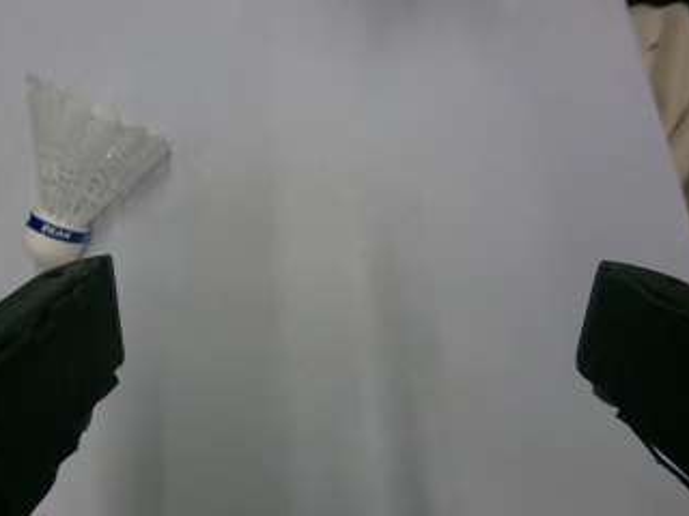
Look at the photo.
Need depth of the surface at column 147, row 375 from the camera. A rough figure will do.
The surface at column 147, row 375 sits about 8 inches away.
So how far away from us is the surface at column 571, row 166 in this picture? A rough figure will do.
It's 8 inches away.
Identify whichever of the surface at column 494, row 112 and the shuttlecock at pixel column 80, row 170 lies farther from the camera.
It would be the surface at column 494, row 112.
